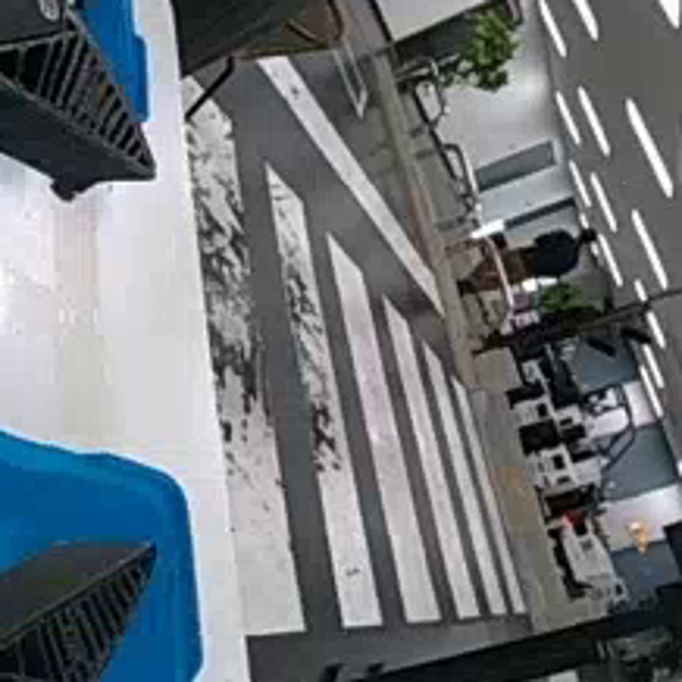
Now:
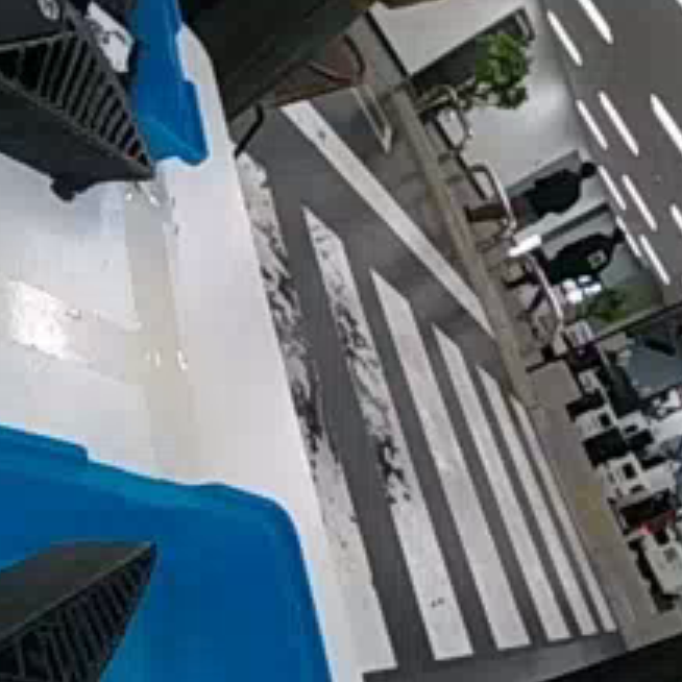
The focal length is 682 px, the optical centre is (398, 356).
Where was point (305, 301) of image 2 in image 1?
[255, 260]
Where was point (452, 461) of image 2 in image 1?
[385, 434]
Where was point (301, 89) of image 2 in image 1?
[276, 45]
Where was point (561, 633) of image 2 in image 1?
[471, 611]
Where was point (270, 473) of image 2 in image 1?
[172, 441]
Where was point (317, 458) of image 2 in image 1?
[249, 419]
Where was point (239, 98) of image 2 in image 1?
[209, 47]
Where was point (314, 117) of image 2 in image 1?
[289, 72]
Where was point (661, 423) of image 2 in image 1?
[596, 420]
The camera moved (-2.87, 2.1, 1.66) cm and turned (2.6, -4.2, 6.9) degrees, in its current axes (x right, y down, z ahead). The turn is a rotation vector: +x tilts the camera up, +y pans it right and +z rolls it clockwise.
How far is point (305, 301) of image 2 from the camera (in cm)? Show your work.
Same point in image 1: (255, 260)
Lens distortion: small
With the camera's turn undone = (255, 260) rotated by (-2.6, 4.2, -6.9) degrees = (299, 307)
Shift in x = 299 - 305 = -6 px, too small to triangulate
Depth ≈ 294.3 cm
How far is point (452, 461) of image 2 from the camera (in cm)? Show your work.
Same point in image 1: (385, 434)
Lens distortion: small
With the camera's turn undone = (385, 434) rotated by (-2.6, 4.2, -6.9) degrees = (446, 464)
Shift in x = 446 - 452 = -6 px, too small to triangulate
Depth ≈ 383.1 cm
